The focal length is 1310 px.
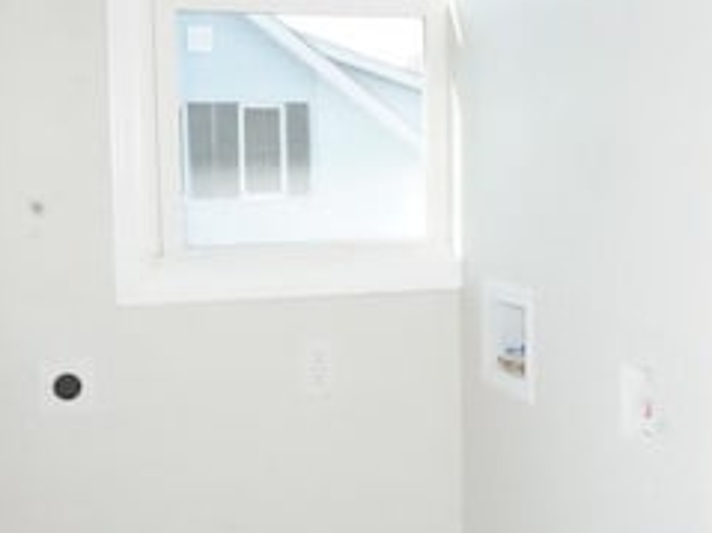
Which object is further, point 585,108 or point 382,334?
point 382,334

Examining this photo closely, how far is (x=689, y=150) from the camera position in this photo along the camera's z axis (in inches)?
80.9

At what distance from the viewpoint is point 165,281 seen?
9.37 feet

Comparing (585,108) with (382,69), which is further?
(382,69)

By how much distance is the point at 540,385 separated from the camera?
264 cm

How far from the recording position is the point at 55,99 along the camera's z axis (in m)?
2.77

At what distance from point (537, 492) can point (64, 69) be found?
130 cm

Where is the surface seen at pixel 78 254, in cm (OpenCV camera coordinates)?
(-57, -2, 281)

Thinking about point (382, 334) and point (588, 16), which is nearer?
point (588, 16)

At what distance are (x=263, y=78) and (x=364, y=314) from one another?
0.57m

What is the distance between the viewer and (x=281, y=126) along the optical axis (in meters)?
2.98

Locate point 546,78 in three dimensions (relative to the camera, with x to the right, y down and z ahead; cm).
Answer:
(38, -37, 256)

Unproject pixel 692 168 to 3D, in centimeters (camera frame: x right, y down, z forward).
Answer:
(54, -16, 205)

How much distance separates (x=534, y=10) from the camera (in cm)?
260

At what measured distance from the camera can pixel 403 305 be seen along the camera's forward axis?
9.92 feet

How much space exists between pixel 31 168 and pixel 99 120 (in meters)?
0.17

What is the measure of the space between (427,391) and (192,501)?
1.92 ft

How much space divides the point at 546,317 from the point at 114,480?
101 centimetres

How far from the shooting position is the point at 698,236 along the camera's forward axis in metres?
2.04

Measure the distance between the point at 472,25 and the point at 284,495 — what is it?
1137 mm

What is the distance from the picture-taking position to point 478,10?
2.88m
